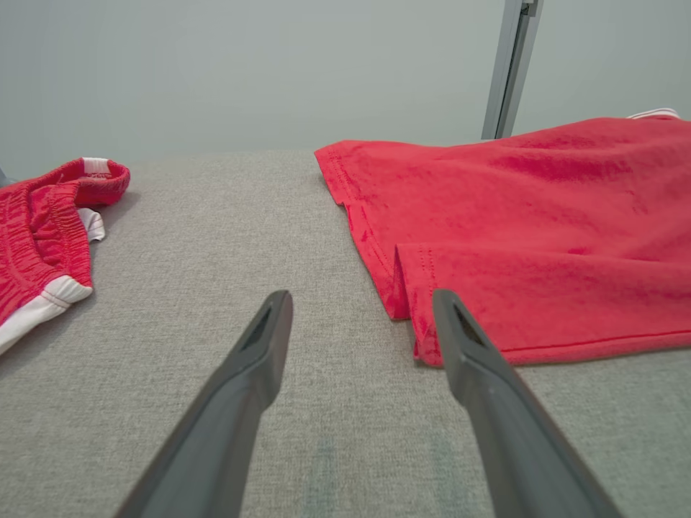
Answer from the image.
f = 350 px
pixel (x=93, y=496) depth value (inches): 5.5
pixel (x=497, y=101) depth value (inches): 26.5
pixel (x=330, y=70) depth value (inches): 25.1
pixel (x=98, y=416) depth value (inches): 6.4
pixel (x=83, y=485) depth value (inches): 5.6
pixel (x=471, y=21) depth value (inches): 23.3
